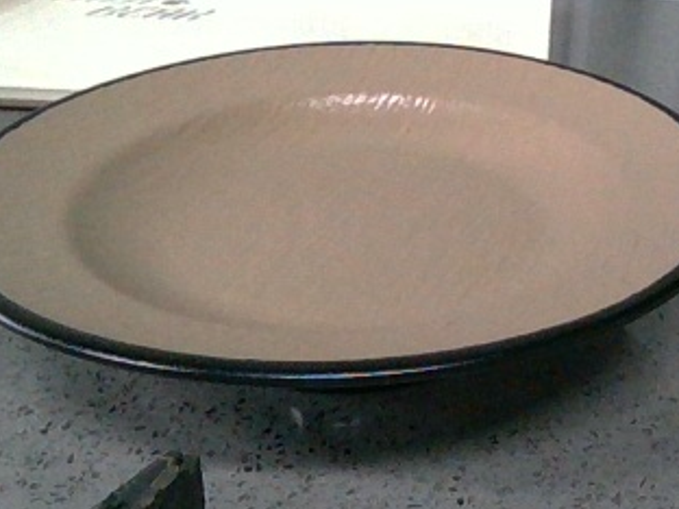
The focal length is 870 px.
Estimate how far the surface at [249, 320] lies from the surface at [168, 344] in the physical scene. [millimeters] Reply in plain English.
Looks like 66 mm.

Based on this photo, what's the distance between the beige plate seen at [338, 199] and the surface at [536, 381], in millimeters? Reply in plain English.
It's about 105 mm.

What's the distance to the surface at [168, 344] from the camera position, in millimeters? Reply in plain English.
Roughly 184 mm.

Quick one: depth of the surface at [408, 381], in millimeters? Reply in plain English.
Roughly 167 mm.

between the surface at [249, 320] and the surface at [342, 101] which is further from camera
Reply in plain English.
The surface at [342, 101] is the more distant one.

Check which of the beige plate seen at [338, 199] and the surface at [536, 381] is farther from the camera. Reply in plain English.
The beige plate seen at [338, 199] is the farther one.

